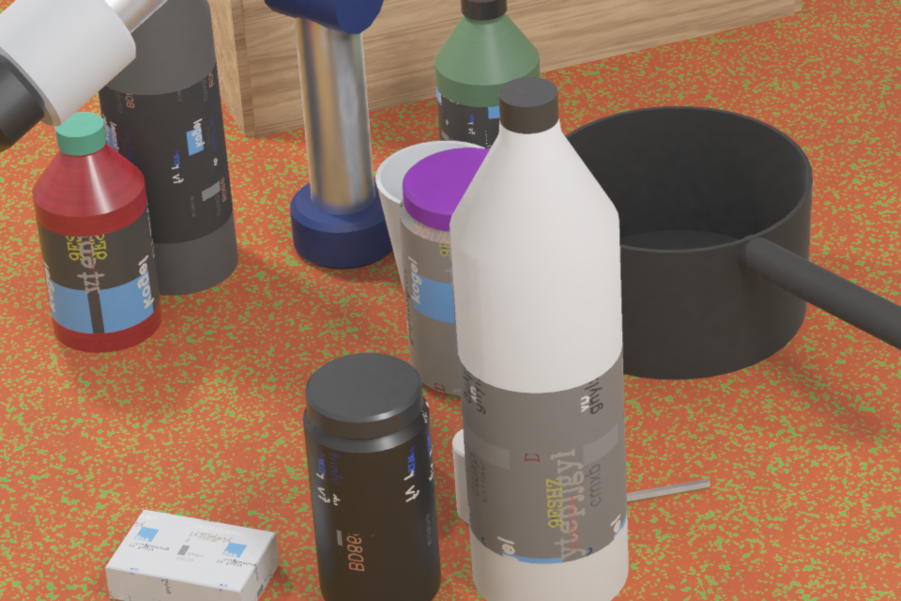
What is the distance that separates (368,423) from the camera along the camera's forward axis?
5.178 ft

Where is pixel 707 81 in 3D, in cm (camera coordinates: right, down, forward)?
(18.2, -15.5, 212.6)

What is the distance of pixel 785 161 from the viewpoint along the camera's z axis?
1.88 m

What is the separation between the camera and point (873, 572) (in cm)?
167.1

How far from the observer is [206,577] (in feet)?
5.45

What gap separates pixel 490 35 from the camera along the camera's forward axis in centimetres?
191.3

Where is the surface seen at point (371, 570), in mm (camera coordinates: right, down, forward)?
(-43, 147, 1631)

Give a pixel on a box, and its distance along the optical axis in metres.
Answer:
(190,561), 1.675 metres

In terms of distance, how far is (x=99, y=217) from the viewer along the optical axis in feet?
6.02

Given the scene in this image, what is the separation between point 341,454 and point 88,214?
0.32 m

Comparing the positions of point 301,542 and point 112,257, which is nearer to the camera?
point 301,542

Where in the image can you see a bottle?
(541, 363)

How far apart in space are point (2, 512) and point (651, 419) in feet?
1.28

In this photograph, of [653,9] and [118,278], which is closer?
[118,278]

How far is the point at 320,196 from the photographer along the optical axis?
1940 mm

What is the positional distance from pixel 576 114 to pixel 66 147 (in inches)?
16.61

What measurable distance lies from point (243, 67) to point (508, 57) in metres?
0.23

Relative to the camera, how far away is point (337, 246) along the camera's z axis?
193.8 cm
